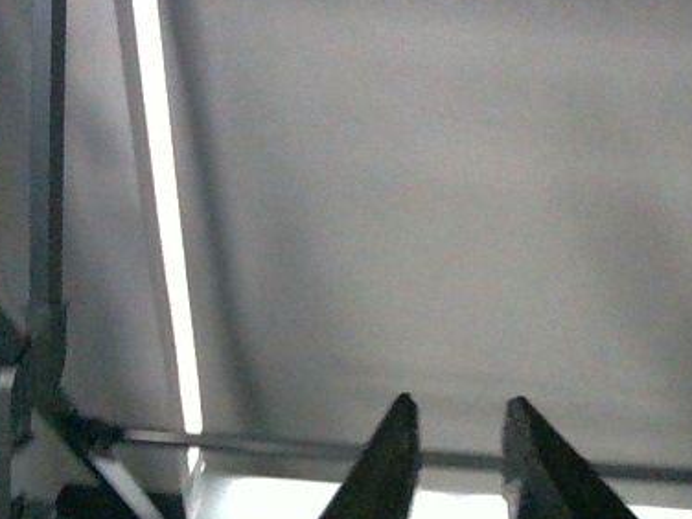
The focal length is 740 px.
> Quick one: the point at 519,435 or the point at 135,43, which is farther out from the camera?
the point at 135,43
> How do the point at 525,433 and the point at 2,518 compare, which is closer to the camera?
the point at 525,433
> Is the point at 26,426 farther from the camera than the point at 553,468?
yes
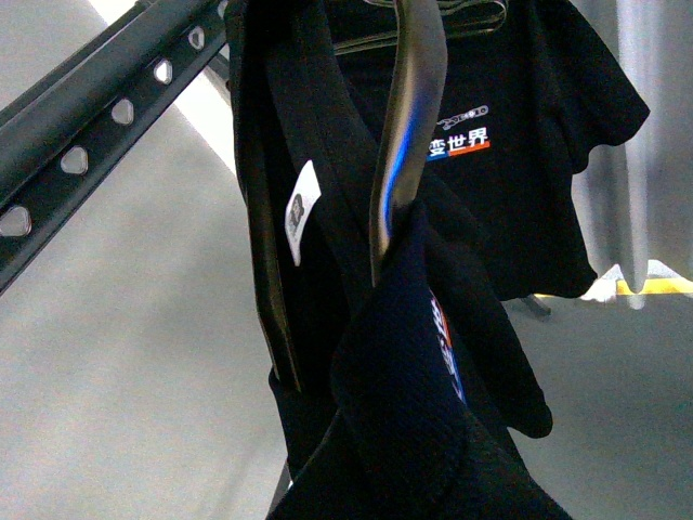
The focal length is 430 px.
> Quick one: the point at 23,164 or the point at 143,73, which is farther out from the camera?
the point at 143,73
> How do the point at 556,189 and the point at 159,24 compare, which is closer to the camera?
the point at 159,24
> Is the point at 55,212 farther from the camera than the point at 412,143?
yes
